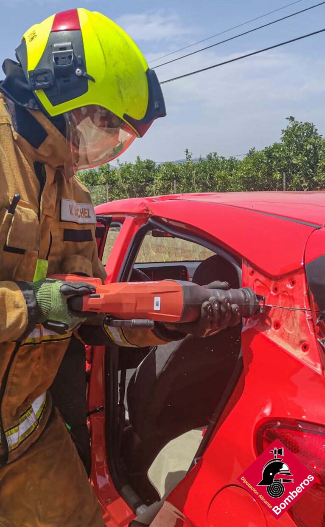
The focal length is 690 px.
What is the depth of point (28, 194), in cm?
153.9
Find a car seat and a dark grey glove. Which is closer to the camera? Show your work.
Car seat: pixel (179, 387), depth: about 171.5 cm
Dark grey glove: pixel (211, 315), depth: about 141.9 cm
Depths: 141.9 < 171.5
Answer: dark grey glove
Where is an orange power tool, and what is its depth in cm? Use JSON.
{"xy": [155, 301], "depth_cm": 142.8}
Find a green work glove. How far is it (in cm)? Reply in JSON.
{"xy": [59, 303], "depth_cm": 141.6}
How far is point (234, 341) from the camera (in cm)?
161.3
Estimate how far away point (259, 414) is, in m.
1.301
